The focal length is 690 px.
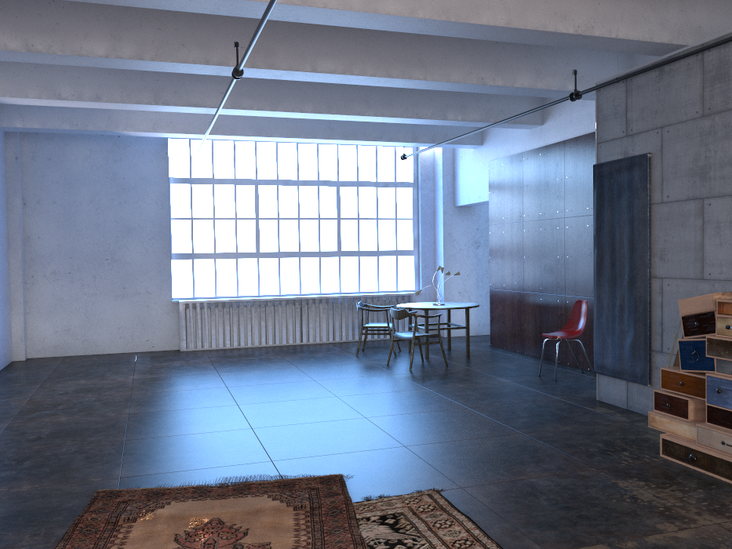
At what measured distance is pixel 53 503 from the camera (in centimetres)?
457

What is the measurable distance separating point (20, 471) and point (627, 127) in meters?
6.14

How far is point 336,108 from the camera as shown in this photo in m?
9.26

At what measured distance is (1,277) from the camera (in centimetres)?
1057

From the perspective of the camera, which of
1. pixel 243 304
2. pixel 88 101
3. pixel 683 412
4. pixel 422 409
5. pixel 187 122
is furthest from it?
pixel 243 304

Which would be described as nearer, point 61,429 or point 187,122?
point 61,429

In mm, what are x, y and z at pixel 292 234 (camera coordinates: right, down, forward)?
(-1356, -744, 12852)

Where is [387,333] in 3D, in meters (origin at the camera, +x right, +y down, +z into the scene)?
(0.35, 0.93, 10.88)

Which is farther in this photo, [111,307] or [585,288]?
[111,307]

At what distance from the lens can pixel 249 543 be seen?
3765 millimetres

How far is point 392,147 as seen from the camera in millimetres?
13392

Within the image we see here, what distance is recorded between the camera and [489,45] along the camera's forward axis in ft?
25.3

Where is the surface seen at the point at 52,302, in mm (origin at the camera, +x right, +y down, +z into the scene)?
(-5146, 459, 11580)

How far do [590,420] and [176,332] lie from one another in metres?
7.87

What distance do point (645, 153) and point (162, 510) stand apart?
5216 millimetres

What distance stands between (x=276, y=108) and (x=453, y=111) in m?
2.49

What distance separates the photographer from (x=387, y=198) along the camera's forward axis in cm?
1338

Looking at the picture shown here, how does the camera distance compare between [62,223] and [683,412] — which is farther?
[62,223]

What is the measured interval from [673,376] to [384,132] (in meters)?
7.26

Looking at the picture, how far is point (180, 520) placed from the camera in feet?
13.6

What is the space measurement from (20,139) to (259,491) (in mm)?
9064

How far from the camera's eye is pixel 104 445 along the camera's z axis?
600cm

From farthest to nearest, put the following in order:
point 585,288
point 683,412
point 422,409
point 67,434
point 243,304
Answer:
point 243,304
point 585,288
point 422,409
point 67,434
point 683,412
